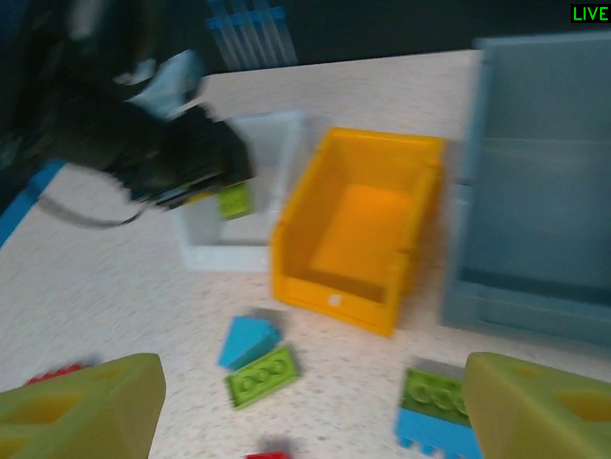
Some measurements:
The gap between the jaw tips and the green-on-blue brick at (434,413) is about 0.228m.
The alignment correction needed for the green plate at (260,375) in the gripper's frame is 0.045m left and 0.194m down.
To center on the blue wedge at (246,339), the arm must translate left.
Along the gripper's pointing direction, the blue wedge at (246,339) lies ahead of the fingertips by 0.192m.
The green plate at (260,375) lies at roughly 0.340m from the camera.
